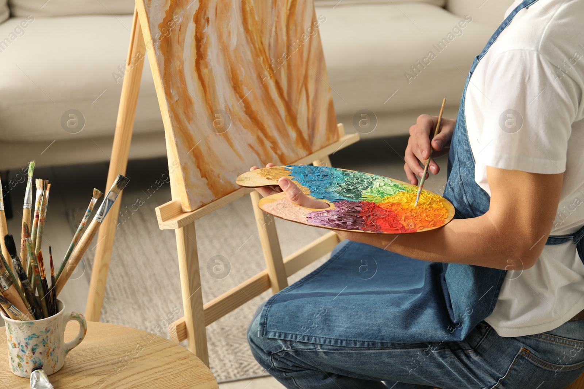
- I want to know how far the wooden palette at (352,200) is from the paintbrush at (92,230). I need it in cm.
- The distance is about 42.7 centimetres.
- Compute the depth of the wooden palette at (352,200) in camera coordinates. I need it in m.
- About 1.326 metres.
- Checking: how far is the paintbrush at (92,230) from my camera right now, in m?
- The depth is 1.209 metres.
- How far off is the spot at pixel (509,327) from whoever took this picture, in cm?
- That's 127.5 centimetres.
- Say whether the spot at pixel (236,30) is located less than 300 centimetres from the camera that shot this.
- yes
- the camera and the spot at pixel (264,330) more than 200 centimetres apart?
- no
